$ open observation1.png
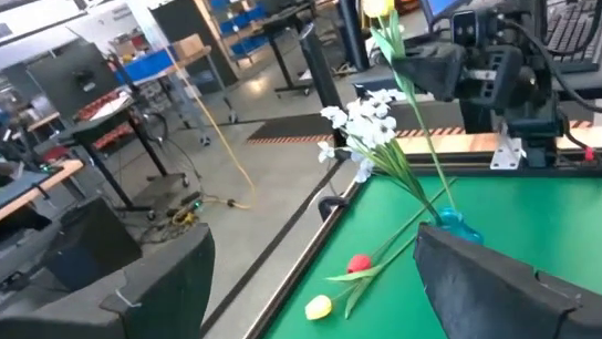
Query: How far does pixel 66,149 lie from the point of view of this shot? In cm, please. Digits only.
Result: 309
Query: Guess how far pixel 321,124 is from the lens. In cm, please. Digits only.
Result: 360
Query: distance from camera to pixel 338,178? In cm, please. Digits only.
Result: 262
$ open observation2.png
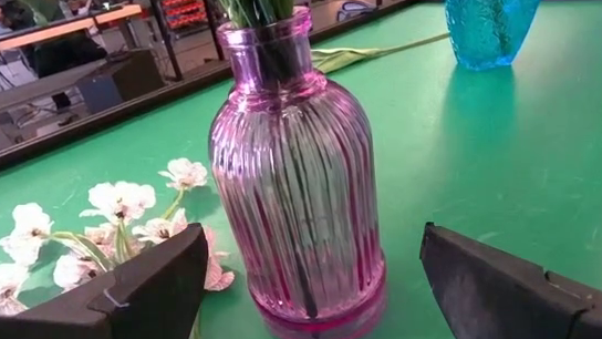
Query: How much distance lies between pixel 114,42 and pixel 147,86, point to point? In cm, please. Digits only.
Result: 66
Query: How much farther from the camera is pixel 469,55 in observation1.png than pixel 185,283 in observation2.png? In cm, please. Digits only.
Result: 35
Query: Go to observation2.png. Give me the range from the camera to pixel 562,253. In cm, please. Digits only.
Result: 17
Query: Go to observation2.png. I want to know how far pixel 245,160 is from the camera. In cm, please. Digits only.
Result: 11
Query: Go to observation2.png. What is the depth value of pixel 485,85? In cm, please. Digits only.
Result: 35
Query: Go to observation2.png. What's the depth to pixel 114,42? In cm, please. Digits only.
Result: 275
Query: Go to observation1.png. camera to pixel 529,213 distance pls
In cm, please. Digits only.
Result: 65
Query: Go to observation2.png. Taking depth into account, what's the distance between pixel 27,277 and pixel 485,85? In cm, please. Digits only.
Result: 40
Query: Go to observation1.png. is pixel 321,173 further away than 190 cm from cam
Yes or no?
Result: yes
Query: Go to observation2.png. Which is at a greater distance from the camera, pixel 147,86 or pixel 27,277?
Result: pixel 147,86
